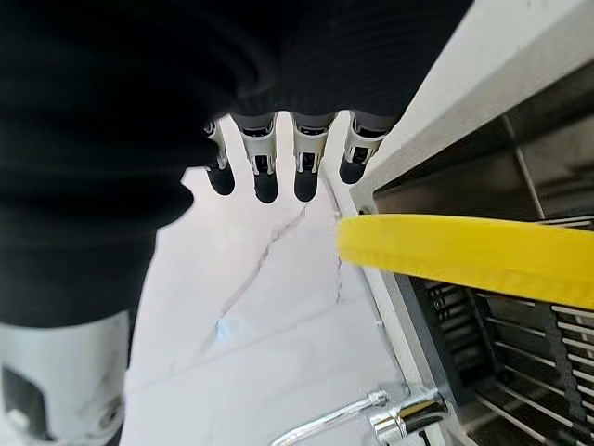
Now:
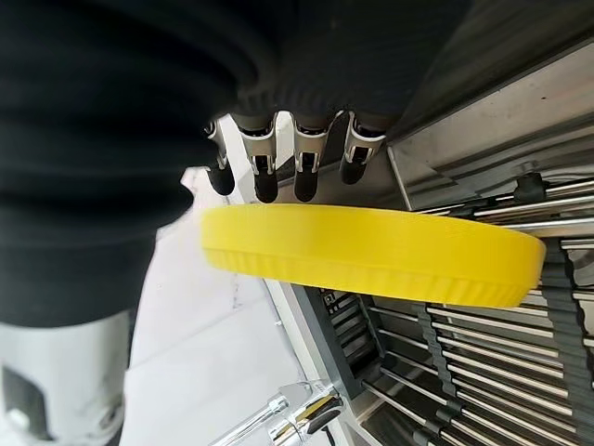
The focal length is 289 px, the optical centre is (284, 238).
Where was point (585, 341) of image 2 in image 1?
out of view
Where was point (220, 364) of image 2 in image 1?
[322, 352]
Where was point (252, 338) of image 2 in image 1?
[352, 333]
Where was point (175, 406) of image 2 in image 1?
[283, 381]
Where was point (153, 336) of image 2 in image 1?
[268, 318]
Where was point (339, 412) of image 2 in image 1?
[441, 418]
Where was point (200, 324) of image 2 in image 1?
[306, 313]
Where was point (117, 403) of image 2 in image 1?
on the gripper
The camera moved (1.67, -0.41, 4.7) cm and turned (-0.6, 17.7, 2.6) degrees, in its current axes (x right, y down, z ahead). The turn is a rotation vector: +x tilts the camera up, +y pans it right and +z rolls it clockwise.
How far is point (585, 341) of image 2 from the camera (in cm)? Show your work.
Match in image 1: out of view, so can't triangulate
Estimated depth ~ 18.7 cm
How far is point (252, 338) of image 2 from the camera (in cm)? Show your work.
Match in image 1: (352, 333)
Lens distortion: small
With the camera's turn undone = (352, 333) rotated by (0.6, -17.7, -2.6) degrees = (265, 326)
Shift in x = 265 - 252 = 13 px
Pixels from centre = 265 - 284 = -19 px
Depth = (focal length * move right - pixels from centre * move ahead) / shift = (289 * 1.67 - (-19) * 4.7) / 13 = (482.63 - (-89.3)) / 13 = 571.93 / 13 = 44.0 cm
